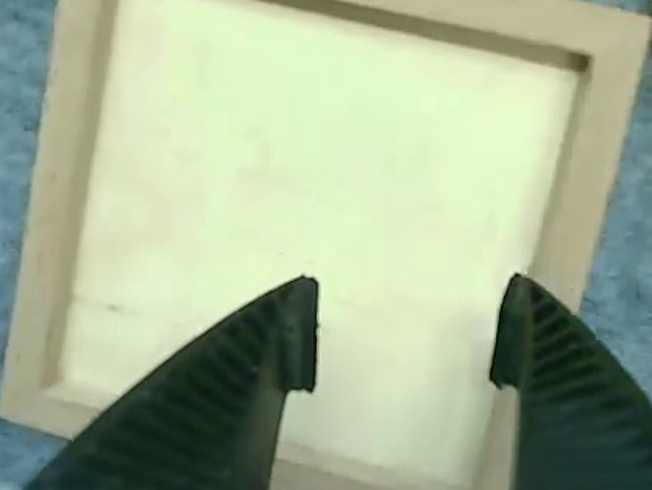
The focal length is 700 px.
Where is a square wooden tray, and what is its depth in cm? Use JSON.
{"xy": [275, 110], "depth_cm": 15.5}
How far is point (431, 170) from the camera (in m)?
0.152
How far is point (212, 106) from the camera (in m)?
0.156
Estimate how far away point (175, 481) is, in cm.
7.9
